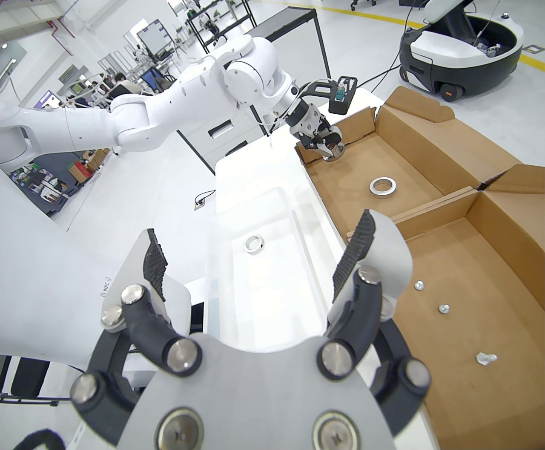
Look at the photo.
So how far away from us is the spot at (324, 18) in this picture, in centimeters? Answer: about 347.6 centimeters
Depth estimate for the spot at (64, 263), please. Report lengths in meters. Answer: about 0.337 meters
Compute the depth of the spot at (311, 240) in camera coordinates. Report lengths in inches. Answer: about 17.4 inches
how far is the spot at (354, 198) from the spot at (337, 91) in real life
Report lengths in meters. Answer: about 0.218 meters
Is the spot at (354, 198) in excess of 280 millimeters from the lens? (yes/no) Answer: yes
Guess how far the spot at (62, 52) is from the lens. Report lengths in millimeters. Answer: about 4305 millimeters
